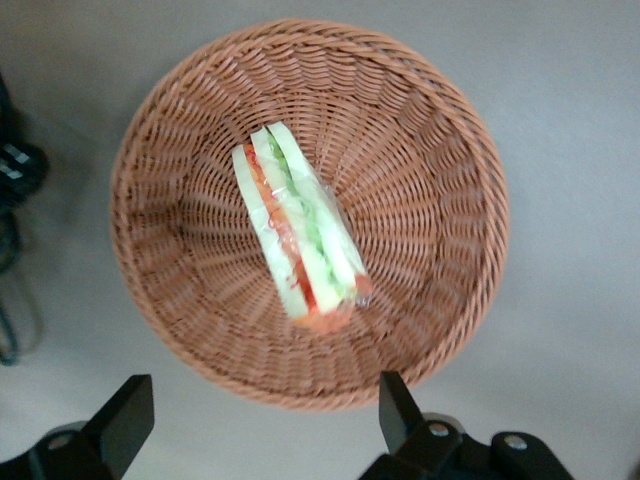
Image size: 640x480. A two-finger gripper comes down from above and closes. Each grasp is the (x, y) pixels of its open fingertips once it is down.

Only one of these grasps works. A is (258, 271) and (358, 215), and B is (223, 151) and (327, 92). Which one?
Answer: A

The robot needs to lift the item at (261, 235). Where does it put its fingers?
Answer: [[251, 248], [343, 193]]

